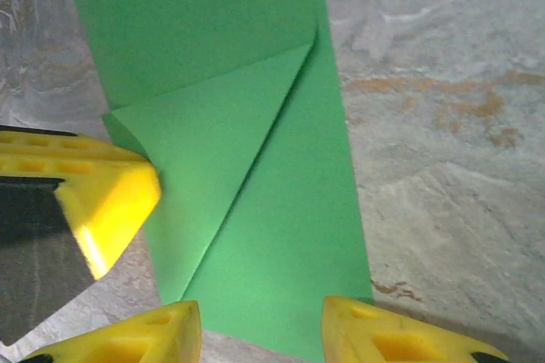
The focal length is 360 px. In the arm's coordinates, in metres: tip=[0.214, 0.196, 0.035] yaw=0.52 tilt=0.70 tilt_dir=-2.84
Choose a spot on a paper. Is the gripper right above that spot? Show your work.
Paper: pixel (214, 57)
Where the gripper would land: (306, 279)
Offset right in the picture ≈ -0.032 m
Offset up in the picture ≈ 0.065 m
Picture right, in the arm's axes = (cos(yaw), sin(yaw)) = (cos(0.52), sin(0.52)) = (0.868, 0.497)
Picture up, in the arm's axes = (-sin(yaw), cos(yaw)) = (-0.497, 0.868)
Move = offset right × picture right + offset up × picture up = -0.032 × (0.868, 0.497) + 0.065 × (-0.497, 0.868) = (-0.060, 0.041) m
Target = tip + move = (0.214, 0.196) + (-0.060, 0.041) = (0.154, 0.237) m
Length of the move = √((-0.060)² + 0.041²) = 0.073 m
Lined up (within 0.02 m)? 0.073 ≥ 0.02, so no
